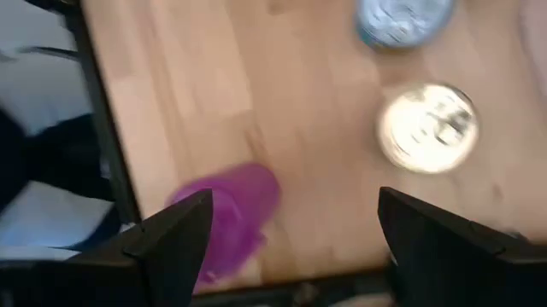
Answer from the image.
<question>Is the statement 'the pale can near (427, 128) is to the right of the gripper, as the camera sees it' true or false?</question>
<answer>true</answer>
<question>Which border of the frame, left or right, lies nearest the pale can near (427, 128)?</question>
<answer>right</answer>
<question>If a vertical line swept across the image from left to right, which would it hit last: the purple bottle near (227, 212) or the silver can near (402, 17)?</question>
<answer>the silver can</answer>
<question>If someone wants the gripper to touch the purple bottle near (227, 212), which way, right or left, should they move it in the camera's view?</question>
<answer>left</answer>
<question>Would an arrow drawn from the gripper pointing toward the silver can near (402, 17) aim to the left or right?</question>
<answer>right</answer>
